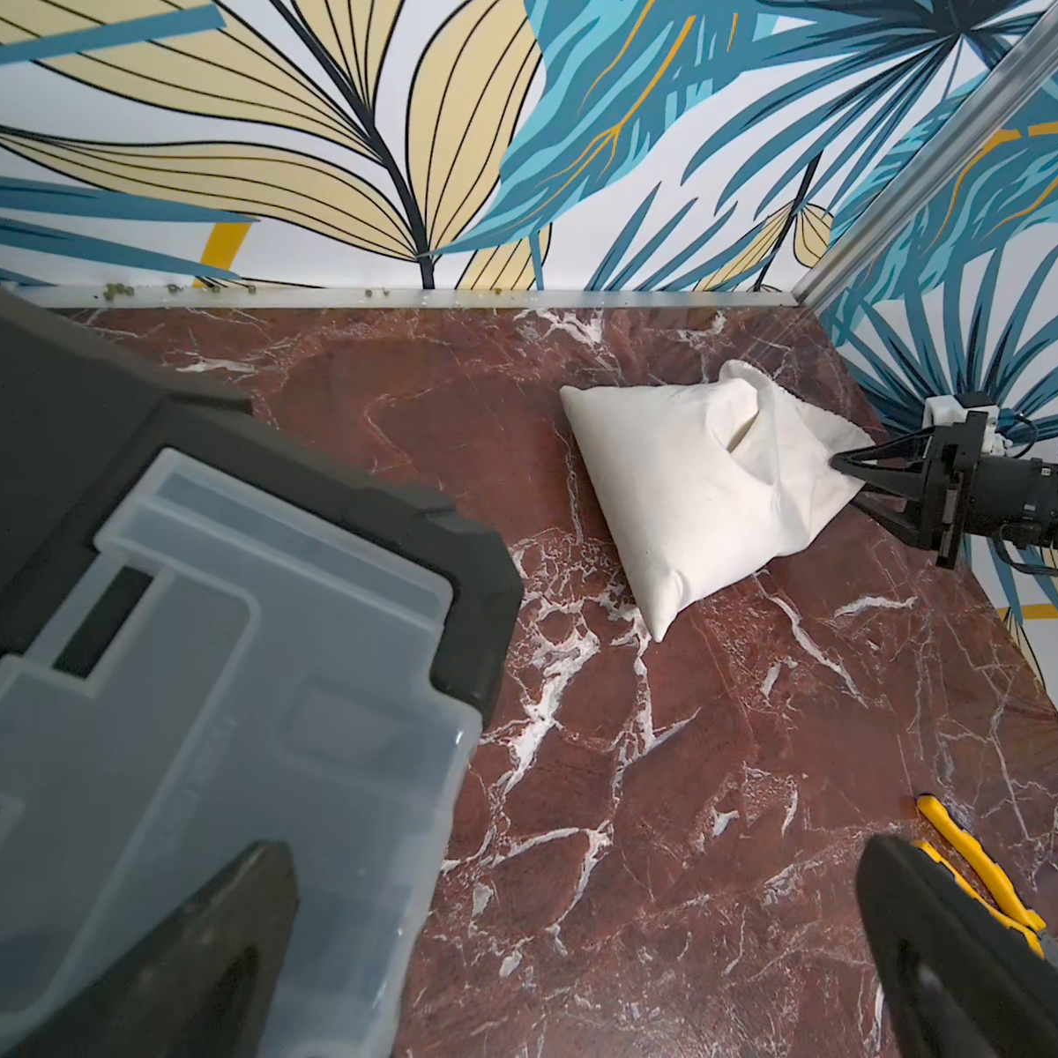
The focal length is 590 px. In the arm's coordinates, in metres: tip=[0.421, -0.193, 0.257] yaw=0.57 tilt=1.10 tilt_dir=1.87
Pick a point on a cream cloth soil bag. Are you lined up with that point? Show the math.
Cream cloth soil bag: pixel (719, 490)
Spot straight below the gripper: (337, 904)
Error right in the image ~ 0.182 m
Error up in the image ~ 0.217 m
Image right, in the arm's axes = (cos(yaw), sin(yaw)) = (cos(0.57), sin(0.57)) = (0.842, 0.540)
Image up, in the arm's axes = (-sin(yaw), cos(yaw)) = (-0.540, 0.842)
Move = error right * image right + error up * image up = 0.182 * (0.842, 0.540) + 0.217 * (-0.540, 0.842) = (0.036, 0.281) m
Goal = tip + move = (0.421, -0.193) + (0.036, 0.281) = (0.457, 0.088) m
Length of the move = sqrt(0.036**2 + 0.281**2) = 0.283 m
Lined up (within 0.02 m)? 0.283 >= 0.02, so no
